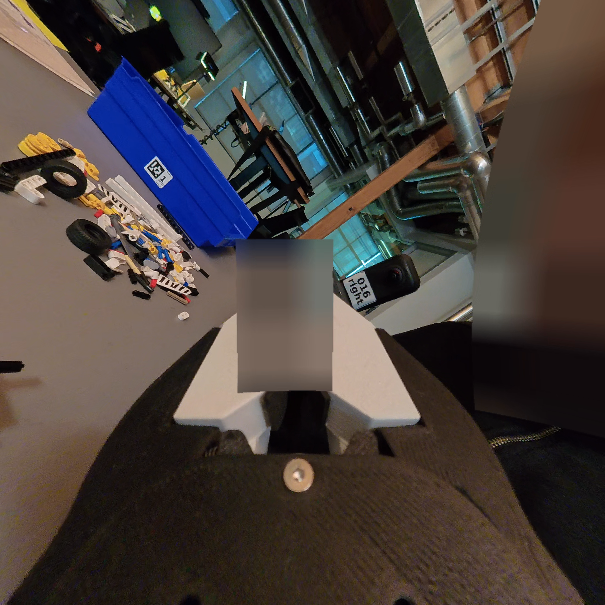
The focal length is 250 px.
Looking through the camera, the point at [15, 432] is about 11 cm away.
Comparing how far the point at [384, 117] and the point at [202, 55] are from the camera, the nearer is the point at [202, 55].
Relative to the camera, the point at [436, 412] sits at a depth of 7 cm.
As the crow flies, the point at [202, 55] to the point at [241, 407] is 428 cm.
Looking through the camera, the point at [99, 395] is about 15 cm away.
